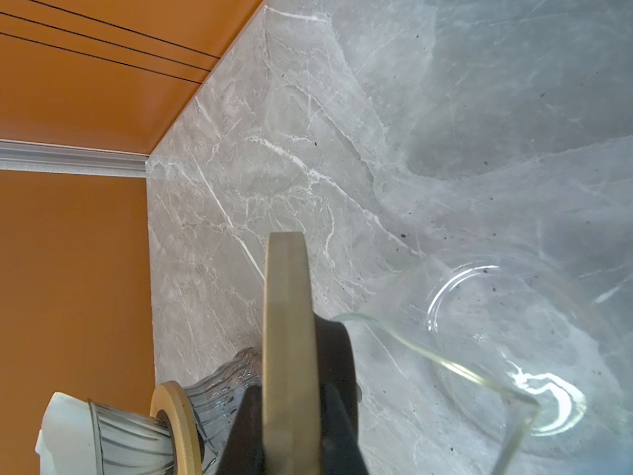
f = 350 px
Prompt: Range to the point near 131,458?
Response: 261 mm

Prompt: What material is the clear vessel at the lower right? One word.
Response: Glass

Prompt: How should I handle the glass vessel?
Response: Lift it gently and keep it from knocking against hard surfaces, since glass can break.

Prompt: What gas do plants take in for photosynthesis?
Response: Carbon dioxide

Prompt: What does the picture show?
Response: A gripper reaches over a grey marbled surface with a clear glass vessel on the right, a ribbed clear item with a wooden ring at the lower left, and orange panels behind.

